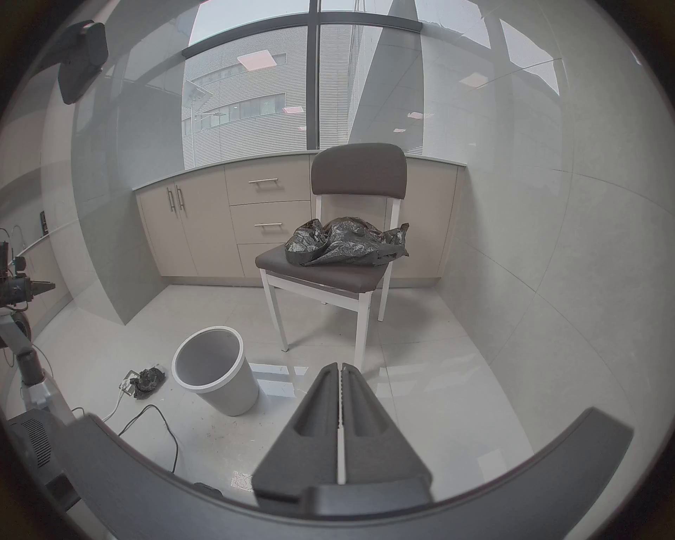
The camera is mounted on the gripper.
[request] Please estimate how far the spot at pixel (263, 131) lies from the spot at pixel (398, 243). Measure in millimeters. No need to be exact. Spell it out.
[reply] one thousand three hundred twenty-one millimetres
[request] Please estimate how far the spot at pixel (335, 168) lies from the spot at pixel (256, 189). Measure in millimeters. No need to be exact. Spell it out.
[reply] four hundred twenty-eight millimetres
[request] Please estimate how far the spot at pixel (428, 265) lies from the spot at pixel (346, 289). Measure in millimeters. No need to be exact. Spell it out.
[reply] eight hundred three millimetres
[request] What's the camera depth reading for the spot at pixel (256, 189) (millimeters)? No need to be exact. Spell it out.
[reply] eight hundred twenty-two millimetres
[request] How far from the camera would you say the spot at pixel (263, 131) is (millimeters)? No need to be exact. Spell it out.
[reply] one thousand eighty-nine millimetres
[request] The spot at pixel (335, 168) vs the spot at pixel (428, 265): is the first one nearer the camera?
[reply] yes
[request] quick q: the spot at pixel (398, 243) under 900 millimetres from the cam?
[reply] yes
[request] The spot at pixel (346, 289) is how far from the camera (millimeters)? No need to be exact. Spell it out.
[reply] four hundred seven millimetres
